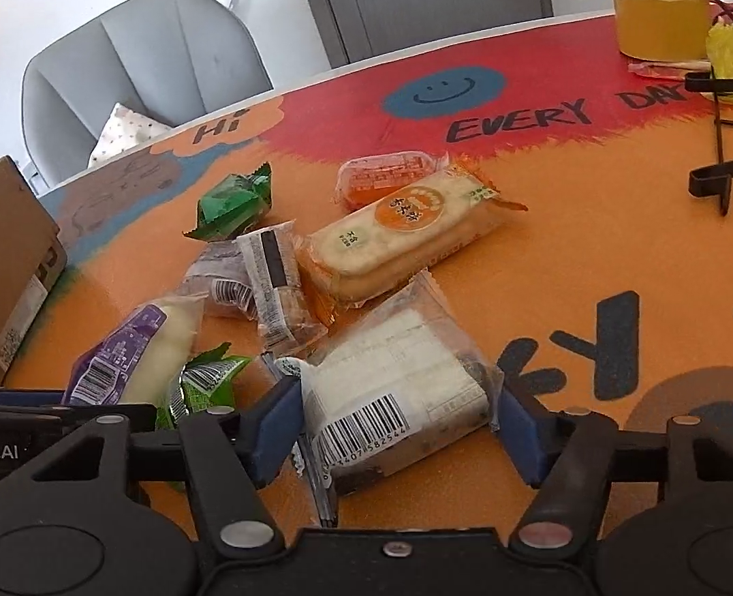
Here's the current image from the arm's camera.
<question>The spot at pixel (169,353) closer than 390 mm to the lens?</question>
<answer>yes</answer>
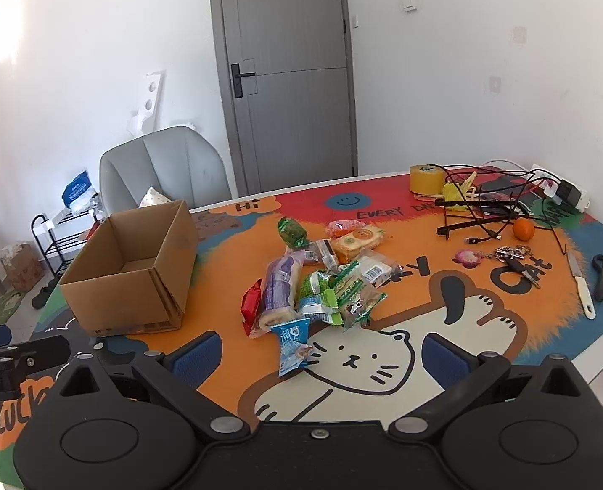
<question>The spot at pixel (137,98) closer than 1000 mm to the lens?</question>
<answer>no</answer>
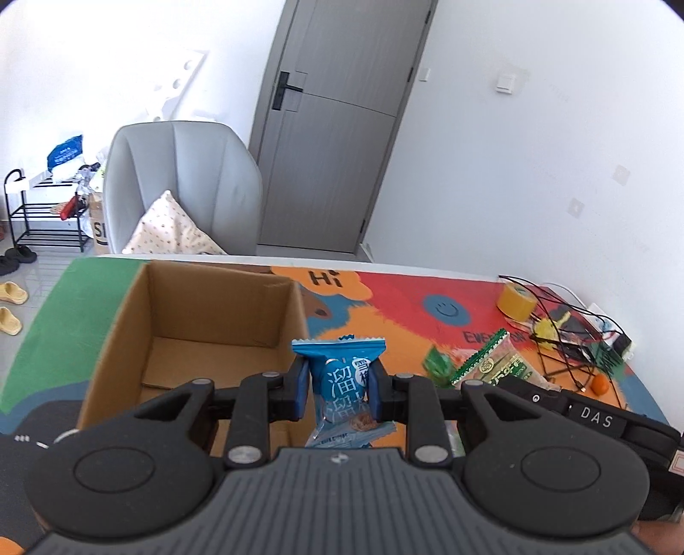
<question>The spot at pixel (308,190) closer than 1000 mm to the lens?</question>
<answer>no</answer>
